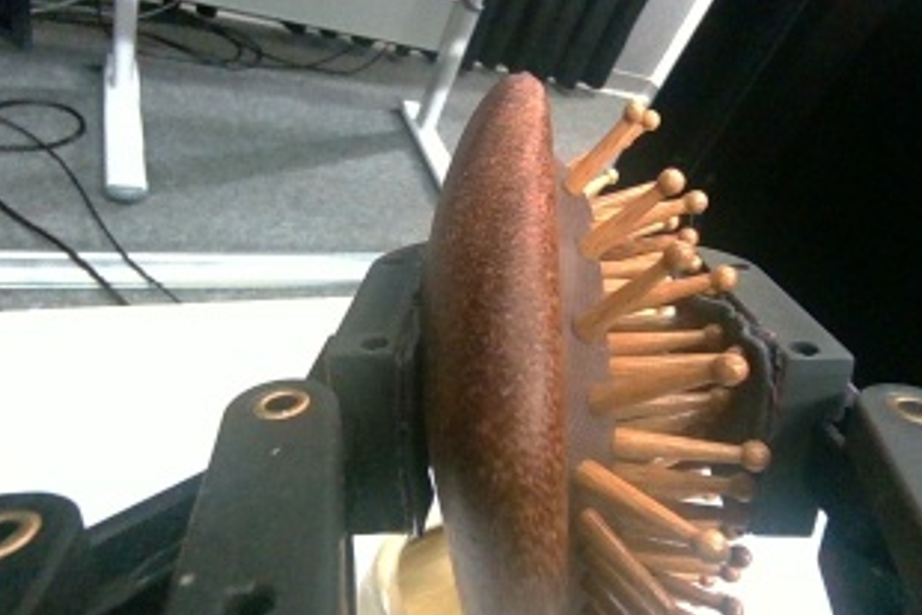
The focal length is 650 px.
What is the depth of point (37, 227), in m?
1.116
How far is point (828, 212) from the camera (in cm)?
132.3
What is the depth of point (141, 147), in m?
1.292
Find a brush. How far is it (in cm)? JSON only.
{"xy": [590, 372], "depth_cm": 8.6}
